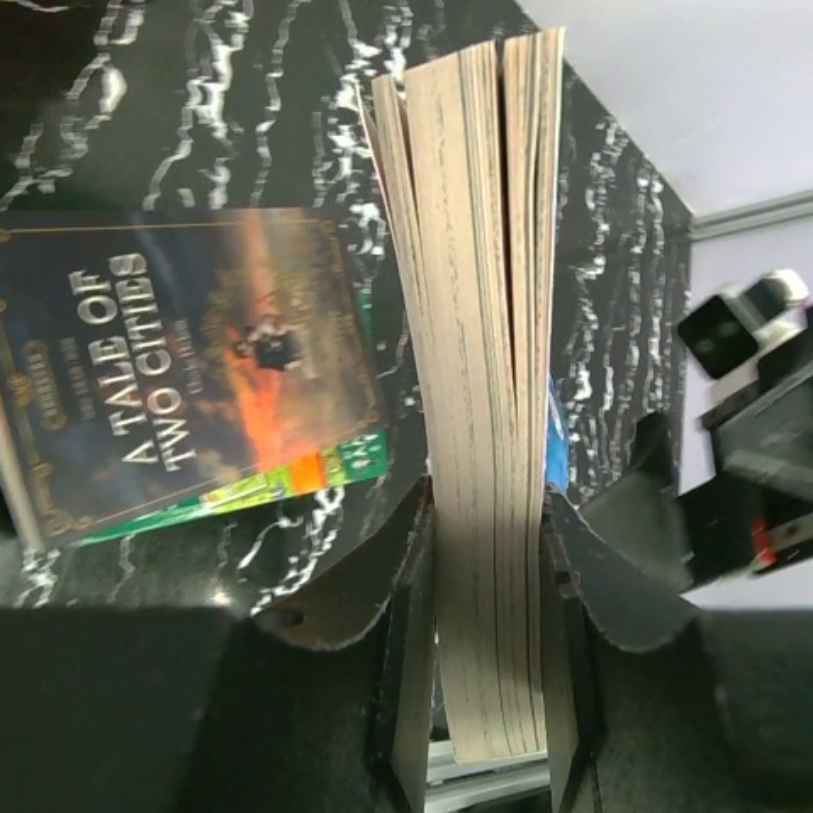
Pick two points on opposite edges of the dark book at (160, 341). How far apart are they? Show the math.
Actual span ≈ 14.3 cm
Edges: (129, 215), (199, 495)
Span in the image = √((199 - 129)² + (495 - 215)²) = 289 px
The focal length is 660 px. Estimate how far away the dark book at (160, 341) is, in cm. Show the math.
Depth = focal length · actual span / span in the image = 660 · 14.3 / 289 = 32.7 cm
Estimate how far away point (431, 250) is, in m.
0.11
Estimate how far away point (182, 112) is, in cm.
39.2
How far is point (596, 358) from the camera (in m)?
0.75
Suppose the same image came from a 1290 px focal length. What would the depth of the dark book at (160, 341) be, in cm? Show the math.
Depth = focal length · actual span / span in the image = 1290 · 14.3 / 289 = 63.8 cm
